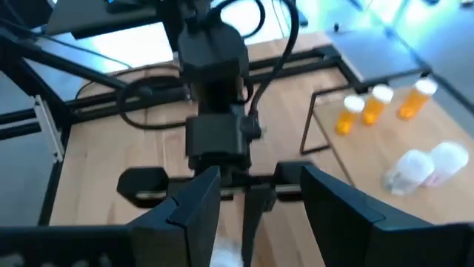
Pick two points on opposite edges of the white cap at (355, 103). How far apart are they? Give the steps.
True size ≈ 2.8 cm
Endpoints: (344, 103), (364, 103)
Size in the image = 364 − 344 = 20 px
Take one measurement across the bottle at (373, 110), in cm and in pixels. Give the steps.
True size ≈ 6.5 cm
Endpoints: (366, 125), (386, 86)
Size in the image = √((386 − 366)² + (125 − 86)²) = 44 px
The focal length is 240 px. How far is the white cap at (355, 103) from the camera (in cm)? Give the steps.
Distance = focal length × true size / size in the image = 240 × 2.8 / 20 = 33.6 cm
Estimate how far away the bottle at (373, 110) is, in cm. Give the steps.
Distance = focal length × true size / size in the image = 240 × 6.5 / 44 = 35.5 cm
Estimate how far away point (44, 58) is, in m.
0.464
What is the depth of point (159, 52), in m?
0.761
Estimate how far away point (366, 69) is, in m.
0.696
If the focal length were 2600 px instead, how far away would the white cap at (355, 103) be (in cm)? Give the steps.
Distance = focal length × true size / size in the image = 2600 × 2.8 / 20 = 364.0 cm
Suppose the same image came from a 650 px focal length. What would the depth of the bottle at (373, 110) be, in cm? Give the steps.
Distance = focal length × true size / size in the image = 650 × 6.5 / 44 = 96.0 cm
